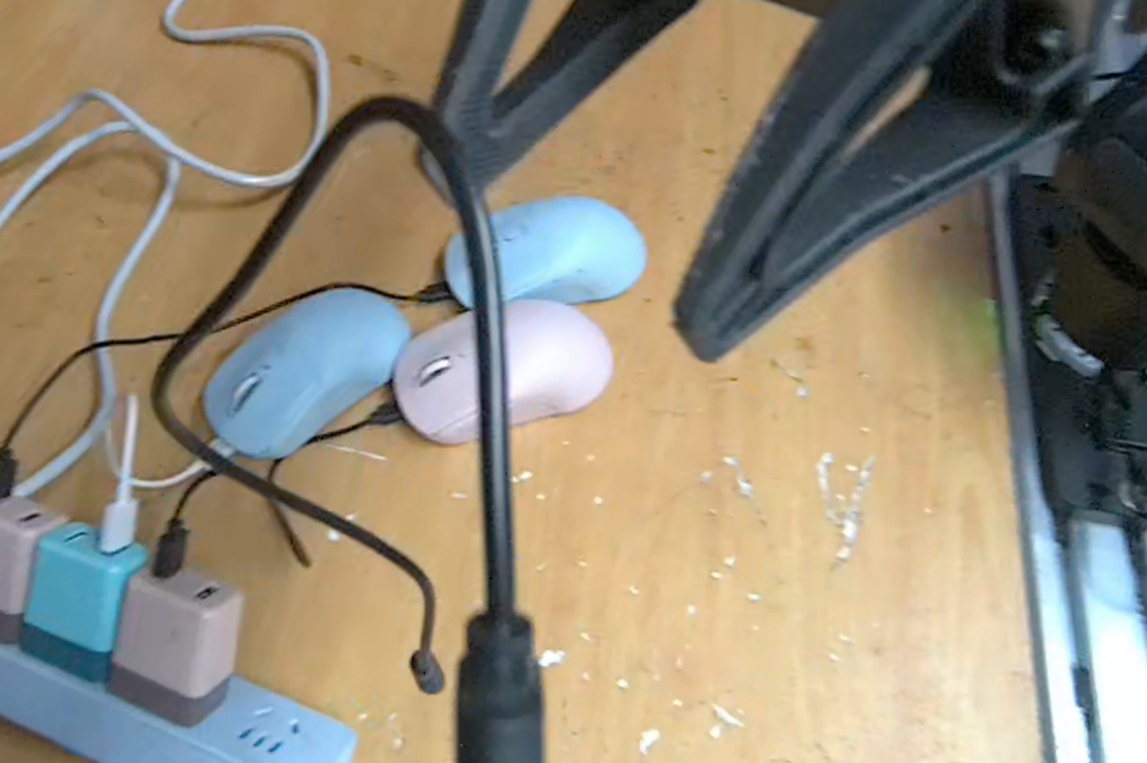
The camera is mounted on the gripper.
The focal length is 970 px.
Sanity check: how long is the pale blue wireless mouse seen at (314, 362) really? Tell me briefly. It's 4 inches long.
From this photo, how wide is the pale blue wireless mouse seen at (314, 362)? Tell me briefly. I'd put it at 2 inches.
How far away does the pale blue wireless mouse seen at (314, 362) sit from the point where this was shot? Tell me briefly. The camera is 18 inches from the pale blue wireless mouse seen at (314, 362).
